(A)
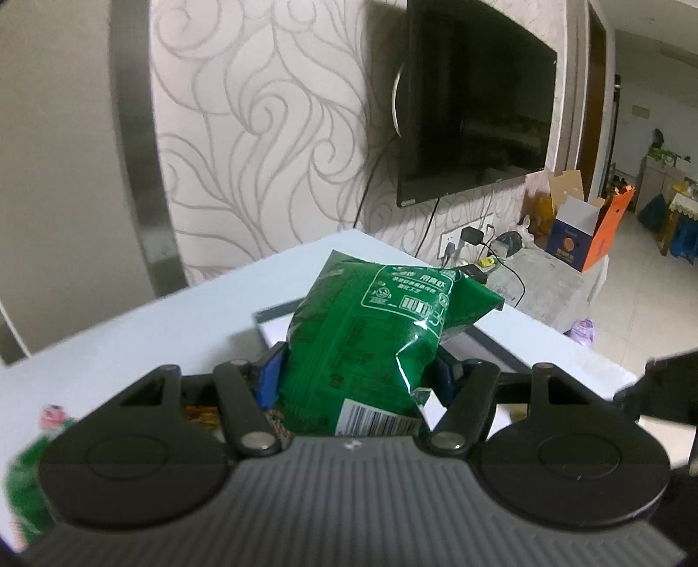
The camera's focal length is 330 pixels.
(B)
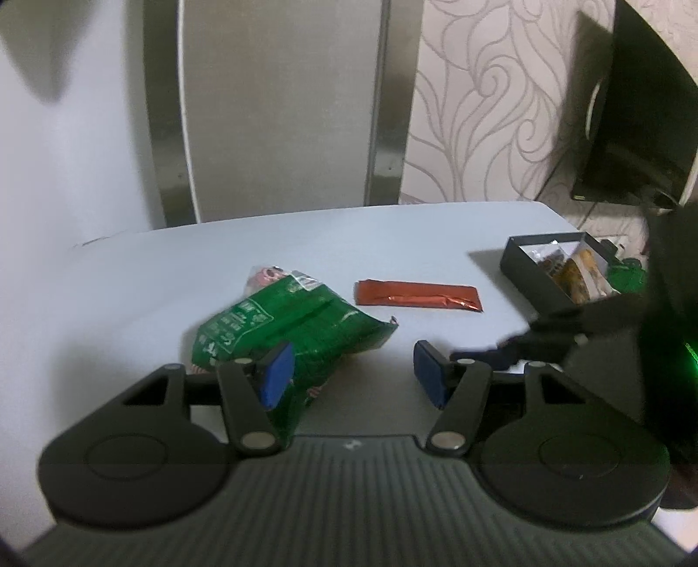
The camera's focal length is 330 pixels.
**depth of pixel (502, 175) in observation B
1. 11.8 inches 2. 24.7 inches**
2

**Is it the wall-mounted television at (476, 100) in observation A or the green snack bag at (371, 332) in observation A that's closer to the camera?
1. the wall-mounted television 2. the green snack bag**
2

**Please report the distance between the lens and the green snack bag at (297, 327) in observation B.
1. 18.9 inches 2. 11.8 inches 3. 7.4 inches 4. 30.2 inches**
3

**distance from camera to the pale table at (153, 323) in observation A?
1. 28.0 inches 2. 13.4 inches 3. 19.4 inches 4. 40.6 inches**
2

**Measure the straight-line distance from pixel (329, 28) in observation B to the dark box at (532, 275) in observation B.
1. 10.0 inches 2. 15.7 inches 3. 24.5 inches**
2

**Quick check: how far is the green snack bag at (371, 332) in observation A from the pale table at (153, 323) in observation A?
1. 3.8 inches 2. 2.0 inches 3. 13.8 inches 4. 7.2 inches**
3

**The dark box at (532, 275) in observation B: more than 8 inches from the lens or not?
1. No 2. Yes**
2

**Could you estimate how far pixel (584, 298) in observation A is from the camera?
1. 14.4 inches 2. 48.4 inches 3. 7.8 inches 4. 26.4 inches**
2

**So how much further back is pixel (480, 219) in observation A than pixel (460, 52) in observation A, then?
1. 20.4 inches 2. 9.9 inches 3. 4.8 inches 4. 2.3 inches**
1

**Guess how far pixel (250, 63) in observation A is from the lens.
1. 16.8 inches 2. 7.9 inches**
1

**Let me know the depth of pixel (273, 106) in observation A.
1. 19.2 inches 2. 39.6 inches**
1

